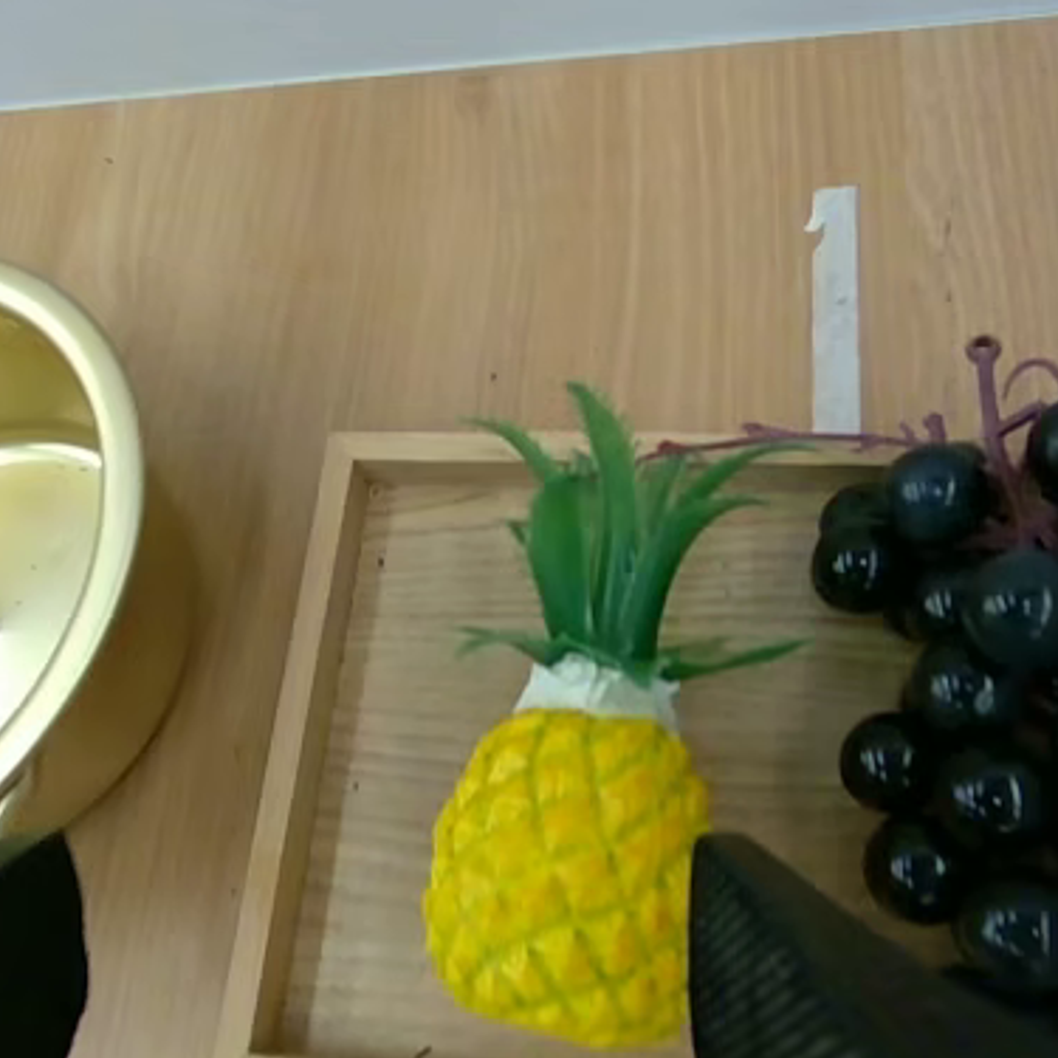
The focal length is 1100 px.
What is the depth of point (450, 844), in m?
0.211
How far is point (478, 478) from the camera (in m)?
0.285
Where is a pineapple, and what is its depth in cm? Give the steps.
Position in the image: (571, 825)
Edges: (576, 1041), (646, 458)
Apparent size = √((646 − 576)² + (1041 − 458)²) = 587 px
True size ≈ 11.3 cm
Distance = focal length × true size / apparent size = 1100 × 11.3 / 587 = 21.2 cm
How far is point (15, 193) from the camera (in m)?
0.380
